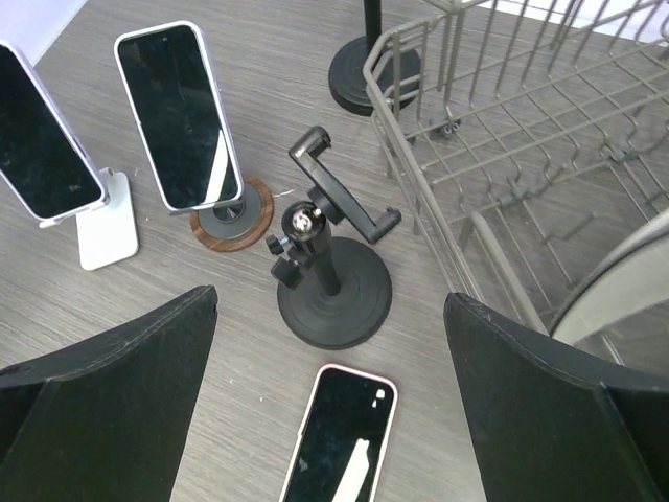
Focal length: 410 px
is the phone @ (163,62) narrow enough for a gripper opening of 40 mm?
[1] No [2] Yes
1
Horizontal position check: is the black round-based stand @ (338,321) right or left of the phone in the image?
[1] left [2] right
2
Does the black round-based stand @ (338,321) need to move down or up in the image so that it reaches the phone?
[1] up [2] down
1
